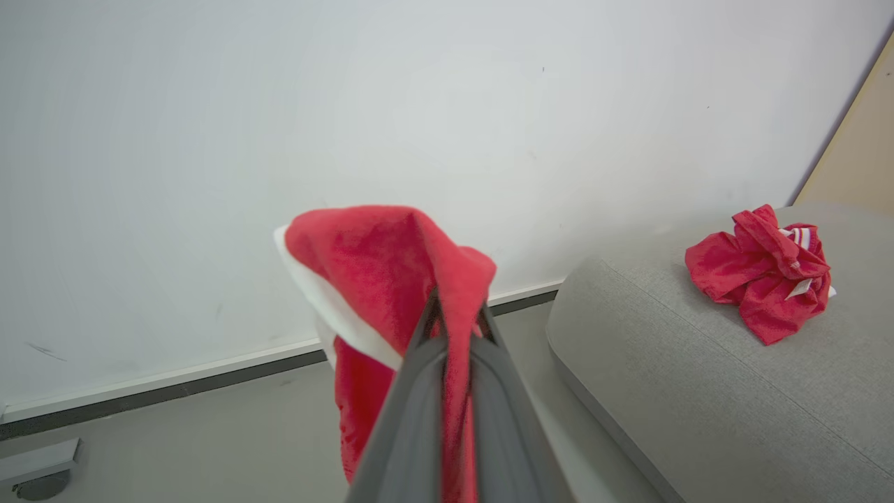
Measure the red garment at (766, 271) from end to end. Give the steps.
True span ≈ 14.2 cm
Edge pixels: (734, 227), (804, 322)
Span in pixels = sqrt((804 - 734)^2 + (322 - 227)^2) = 118 px
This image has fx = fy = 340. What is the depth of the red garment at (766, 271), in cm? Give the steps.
Depth = focal length * true span / span in pixels = 340 * 14.2 / 118 = 40.9 cm
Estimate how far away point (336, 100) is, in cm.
50.1
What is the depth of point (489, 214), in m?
0.731
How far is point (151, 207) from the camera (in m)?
0.472
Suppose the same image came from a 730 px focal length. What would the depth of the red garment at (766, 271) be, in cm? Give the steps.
Depth = focal length * true span / span in pixels = 730 * 14.2 / 118 = 87.8 cm
